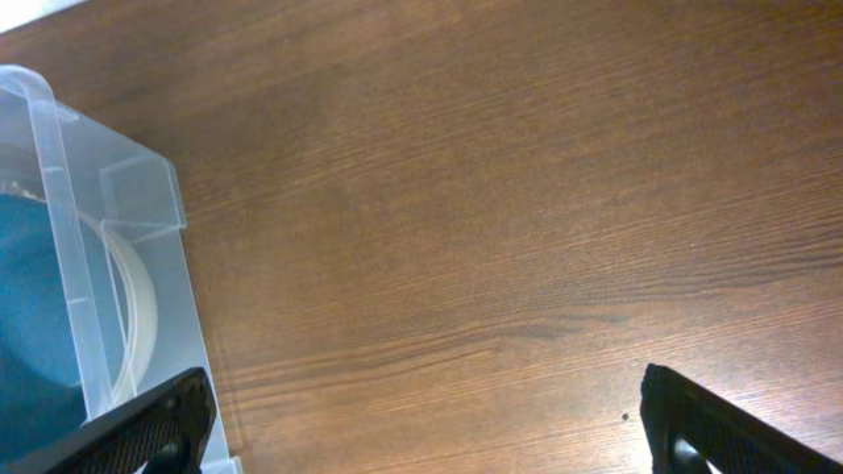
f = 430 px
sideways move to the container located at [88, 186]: left: 22.6 cm
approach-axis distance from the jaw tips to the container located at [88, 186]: 20.4 cm
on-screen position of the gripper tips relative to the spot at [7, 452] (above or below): above
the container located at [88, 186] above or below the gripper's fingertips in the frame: above
